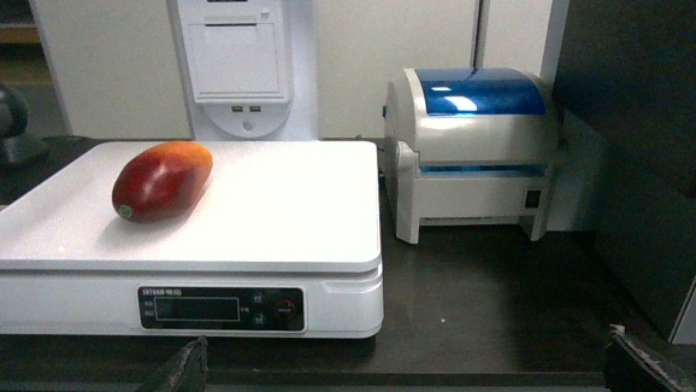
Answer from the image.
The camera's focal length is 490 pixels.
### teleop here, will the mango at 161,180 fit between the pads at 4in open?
Yes.

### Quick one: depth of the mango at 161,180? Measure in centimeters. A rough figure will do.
40

